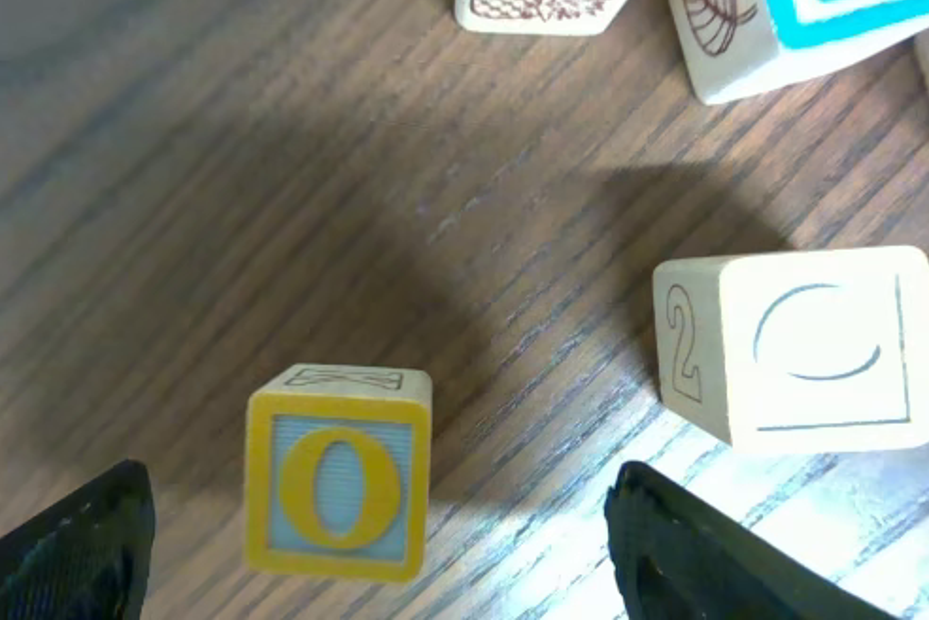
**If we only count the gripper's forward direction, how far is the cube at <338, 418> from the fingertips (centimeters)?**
Approx. 0.5 cm

